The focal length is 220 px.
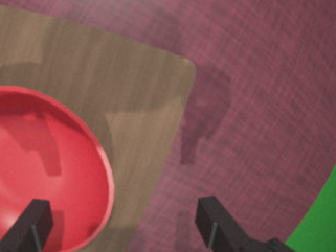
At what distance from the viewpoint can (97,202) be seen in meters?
0.15

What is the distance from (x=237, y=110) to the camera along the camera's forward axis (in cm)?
19.2

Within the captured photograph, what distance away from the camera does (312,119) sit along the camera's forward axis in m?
0.23

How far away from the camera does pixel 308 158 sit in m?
0.24

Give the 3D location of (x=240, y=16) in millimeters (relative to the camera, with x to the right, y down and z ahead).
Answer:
(69, -94, 174)

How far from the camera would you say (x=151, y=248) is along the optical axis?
20.5 cm

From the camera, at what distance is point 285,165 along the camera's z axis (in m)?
0.23

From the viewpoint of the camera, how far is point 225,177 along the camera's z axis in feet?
0.67

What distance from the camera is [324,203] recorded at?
1431mm

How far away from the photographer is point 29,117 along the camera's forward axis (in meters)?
0.14
